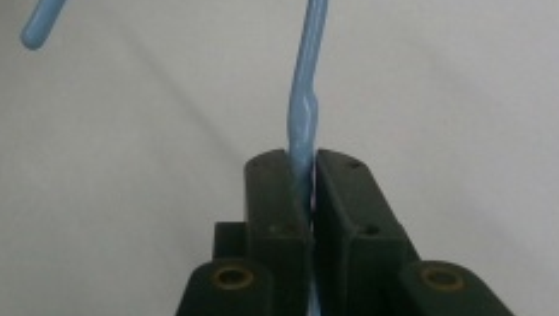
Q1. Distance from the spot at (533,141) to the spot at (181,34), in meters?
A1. About 0.131 meters.

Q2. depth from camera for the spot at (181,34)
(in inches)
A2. The camera is 7.7 inches from the spot at (181,34).

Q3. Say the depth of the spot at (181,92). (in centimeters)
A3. Somewhere near 18.6 centimeters.

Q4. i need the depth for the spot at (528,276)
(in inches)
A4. It's about 6.7 inches away.

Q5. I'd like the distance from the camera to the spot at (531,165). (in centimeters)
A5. Maybe 18.3 centimeters.

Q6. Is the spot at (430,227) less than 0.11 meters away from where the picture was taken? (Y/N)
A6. N

